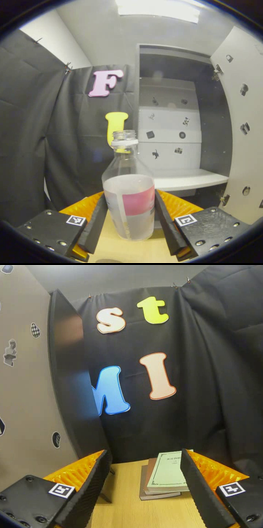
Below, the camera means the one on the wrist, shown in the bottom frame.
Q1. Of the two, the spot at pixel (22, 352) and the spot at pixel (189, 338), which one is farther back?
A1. the spot at pixel (189, 338)

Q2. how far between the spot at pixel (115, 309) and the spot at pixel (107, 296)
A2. 15.4cm

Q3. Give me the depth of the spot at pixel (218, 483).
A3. 7.5cm

